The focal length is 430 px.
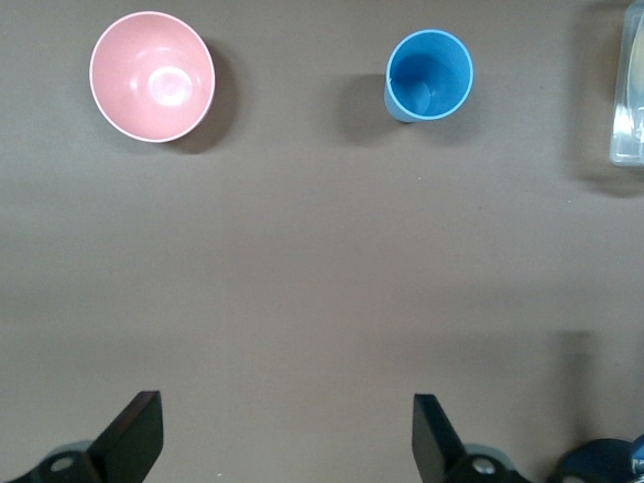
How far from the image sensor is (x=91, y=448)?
0.371 ft

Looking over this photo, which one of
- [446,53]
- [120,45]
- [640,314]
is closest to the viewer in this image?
[446,53]

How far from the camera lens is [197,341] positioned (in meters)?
0.551

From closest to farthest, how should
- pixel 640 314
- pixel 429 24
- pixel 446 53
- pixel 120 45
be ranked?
1. pixel 446 53
2. pixel 120 45
3. pixel 429 24
4. pixel 640 314

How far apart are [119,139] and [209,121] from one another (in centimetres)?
11.4

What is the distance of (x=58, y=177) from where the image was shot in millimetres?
526

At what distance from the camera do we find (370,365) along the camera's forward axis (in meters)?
0.555

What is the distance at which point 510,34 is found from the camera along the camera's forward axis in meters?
0.507

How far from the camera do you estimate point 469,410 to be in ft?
1.848

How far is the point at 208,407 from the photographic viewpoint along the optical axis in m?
0.562

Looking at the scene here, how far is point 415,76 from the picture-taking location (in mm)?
504

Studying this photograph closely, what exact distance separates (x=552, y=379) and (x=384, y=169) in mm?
355

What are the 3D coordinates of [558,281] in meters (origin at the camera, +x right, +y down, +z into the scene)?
(0.303, 0.051, 0.542)

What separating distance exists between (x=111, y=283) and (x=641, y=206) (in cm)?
67.7

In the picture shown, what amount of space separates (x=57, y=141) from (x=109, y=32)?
0.510ft

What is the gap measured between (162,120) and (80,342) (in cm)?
30.8

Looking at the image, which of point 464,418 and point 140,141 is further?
point 464,418

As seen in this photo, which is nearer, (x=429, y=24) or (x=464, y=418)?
(x=429, y=24)

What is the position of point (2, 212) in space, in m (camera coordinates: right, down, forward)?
(-0.403, -0.036, 0.531)

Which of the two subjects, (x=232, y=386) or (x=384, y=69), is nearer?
(x=384, y=69)

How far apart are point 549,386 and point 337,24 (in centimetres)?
53.5

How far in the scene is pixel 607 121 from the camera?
0.519 m

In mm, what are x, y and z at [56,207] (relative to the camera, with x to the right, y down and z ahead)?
(-334, -43, 530)
